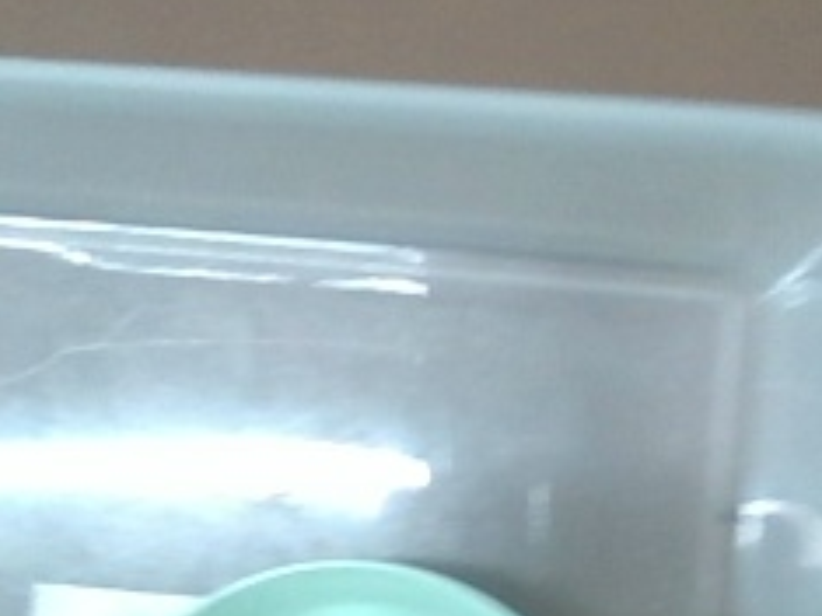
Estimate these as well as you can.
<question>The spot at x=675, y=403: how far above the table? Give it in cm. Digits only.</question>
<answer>0.0</answer>
